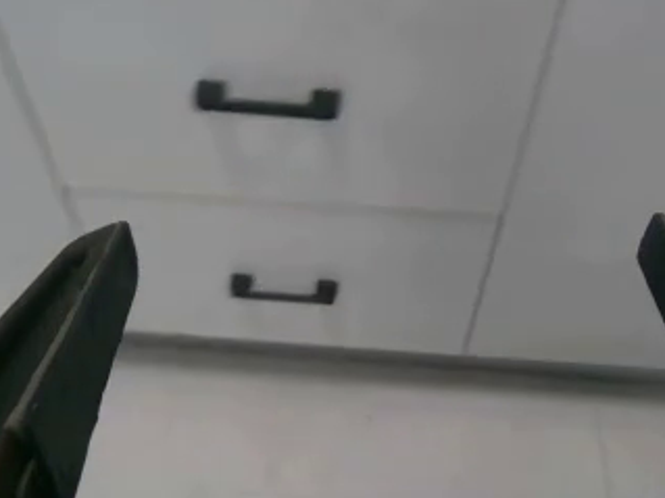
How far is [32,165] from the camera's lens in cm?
54.5

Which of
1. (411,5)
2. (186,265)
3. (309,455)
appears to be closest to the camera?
(411,5)

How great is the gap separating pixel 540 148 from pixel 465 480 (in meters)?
0.398

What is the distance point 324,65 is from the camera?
0.459 meters

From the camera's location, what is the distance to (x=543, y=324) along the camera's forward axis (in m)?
0.673

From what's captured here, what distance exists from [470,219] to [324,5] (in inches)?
8.70

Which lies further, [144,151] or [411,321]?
[411,321]

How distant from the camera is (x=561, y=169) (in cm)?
51.7

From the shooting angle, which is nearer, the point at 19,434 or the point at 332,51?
the point at 19,434

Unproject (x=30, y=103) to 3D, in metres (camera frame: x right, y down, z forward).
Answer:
(-0.222, -0.107, 0.499)

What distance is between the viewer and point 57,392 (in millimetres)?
89

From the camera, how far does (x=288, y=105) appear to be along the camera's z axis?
464mm

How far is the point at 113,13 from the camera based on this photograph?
0.441 m

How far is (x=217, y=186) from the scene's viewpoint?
548mm

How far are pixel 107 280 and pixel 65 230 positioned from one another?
1.765 ft

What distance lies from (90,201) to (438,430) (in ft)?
1.477

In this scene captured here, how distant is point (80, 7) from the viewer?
0.439 meters

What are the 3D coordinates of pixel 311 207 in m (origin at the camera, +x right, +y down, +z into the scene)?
(-0.019, -0.034, 0.560)

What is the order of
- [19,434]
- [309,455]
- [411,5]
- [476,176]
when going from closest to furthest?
[19,434] → [411,5] → [476,176] → [309,455]

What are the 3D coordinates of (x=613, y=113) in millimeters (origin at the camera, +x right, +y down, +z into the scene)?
(197, -95, 476)

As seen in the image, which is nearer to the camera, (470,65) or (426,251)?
(470,65)

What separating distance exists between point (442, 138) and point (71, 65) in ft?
0.873

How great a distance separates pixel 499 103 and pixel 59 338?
0.426 meters
